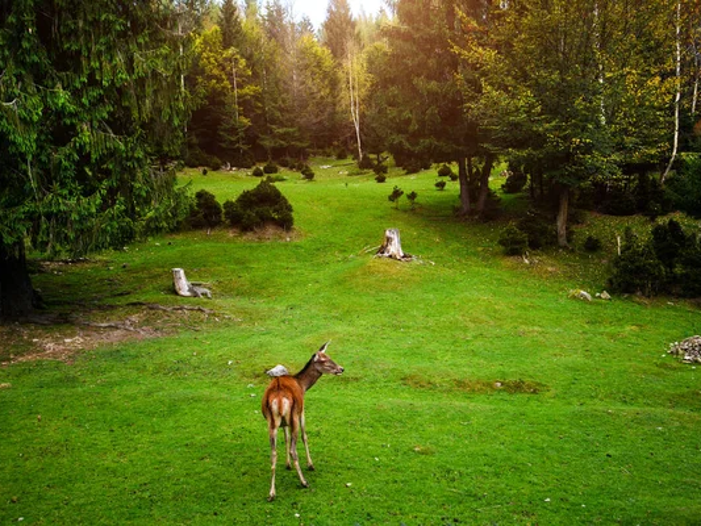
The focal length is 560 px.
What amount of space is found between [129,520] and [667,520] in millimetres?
7293

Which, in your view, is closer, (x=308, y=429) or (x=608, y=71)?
(x=308, y=429)

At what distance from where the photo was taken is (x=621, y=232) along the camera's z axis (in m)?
31.1

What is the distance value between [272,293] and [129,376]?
31.4 feet

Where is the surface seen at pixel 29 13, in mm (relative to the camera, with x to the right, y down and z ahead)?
(-8293, -6441, 14448)

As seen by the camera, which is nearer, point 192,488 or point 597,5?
point 192,488

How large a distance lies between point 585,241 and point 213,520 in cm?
2647

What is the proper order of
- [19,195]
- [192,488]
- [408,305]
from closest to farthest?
[192,488]
[19,195]
[408,305]

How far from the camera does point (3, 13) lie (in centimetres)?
1532

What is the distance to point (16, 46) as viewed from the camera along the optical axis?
47.7 feet

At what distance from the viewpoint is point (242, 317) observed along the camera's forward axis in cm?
1912

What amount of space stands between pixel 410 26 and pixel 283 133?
92.2 feet

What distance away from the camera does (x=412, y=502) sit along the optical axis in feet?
26.1

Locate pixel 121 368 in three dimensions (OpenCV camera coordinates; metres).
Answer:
(-5.74, 2.66, 14.02)

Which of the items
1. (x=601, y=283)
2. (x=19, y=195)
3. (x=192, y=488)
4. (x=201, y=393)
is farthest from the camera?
(x=601, y=283)

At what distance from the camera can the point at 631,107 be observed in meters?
27.1

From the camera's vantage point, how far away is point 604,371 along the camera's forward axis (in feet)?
48.0

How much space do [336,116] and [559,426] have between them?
59856 millimetres

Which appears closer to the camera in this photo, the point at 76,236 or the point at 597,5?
the point at 76,236

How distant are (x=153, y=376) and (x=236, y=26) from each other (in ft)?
185

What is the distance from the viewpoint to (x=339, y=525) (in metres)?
7.24

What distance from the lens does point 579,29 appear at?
88.7 feet

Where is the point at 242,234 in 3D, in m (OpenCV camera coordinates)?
(-5.90, -1.55, 30.50)
